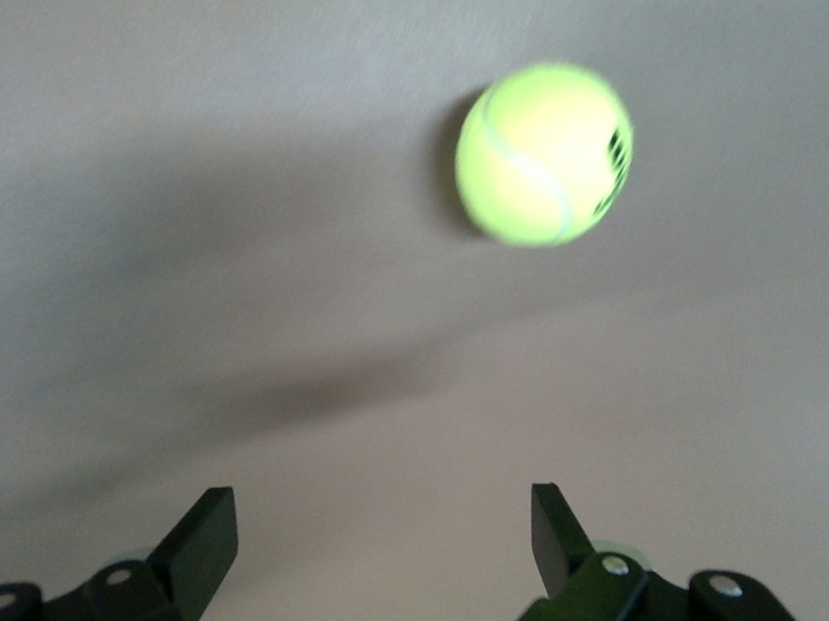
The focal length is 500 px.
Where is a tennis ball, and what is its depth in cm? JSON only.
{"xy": [545, 155], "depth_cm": 17.6}
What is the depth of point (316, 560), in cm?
29.5
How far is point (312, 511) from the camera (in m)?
0.282
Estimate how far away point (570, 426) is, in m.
0.292
